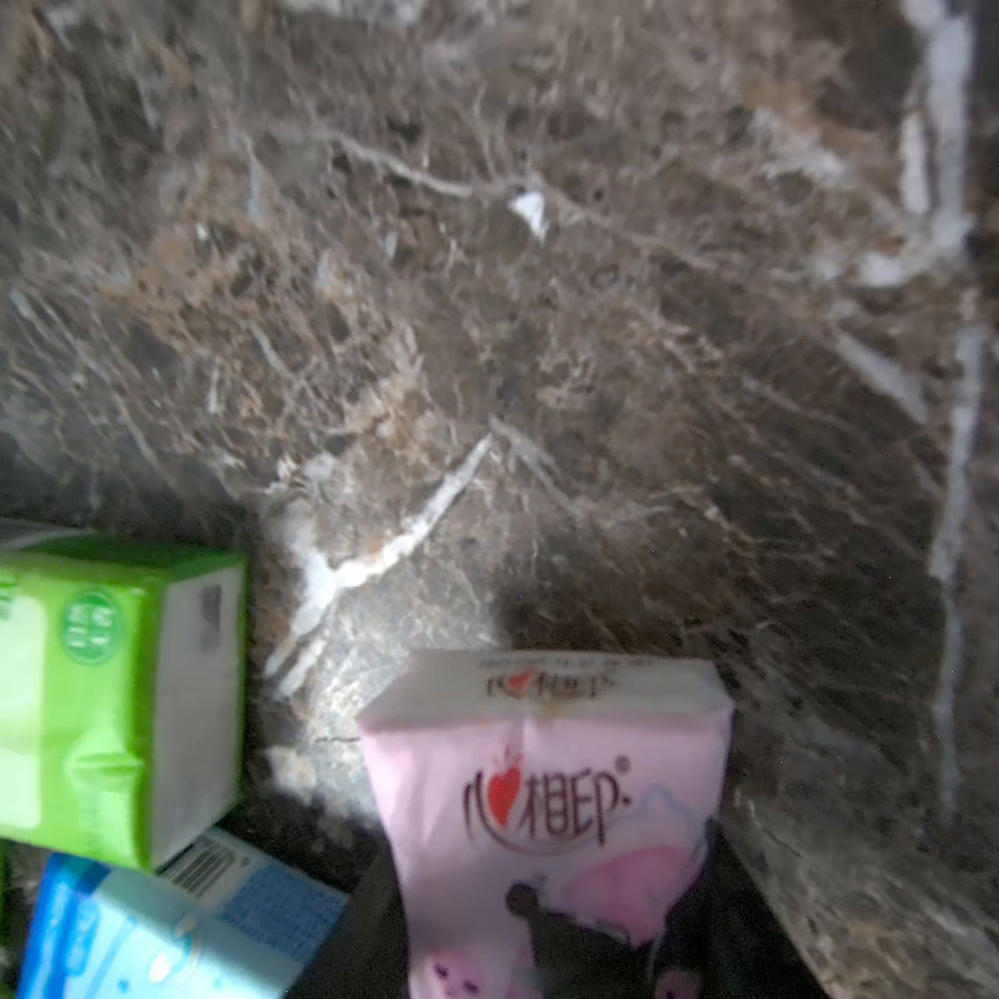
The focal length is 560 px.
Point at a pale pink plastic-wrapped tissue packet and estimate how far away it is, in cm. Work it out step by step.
Position in the image: (546, 779)
Edge pixels: (383, 824), (708, 824)
Size in pixels = 708 - 383 = 325 px
Physical size ≈ 4.0 cm
Distance = focal length · physical size / size in pixels = 560 · 4.0 / 325 = 6.9 cm
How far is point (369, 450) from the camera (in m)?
0.114
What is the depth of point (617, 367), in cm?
10.4
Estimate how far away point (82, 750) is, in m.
0.098
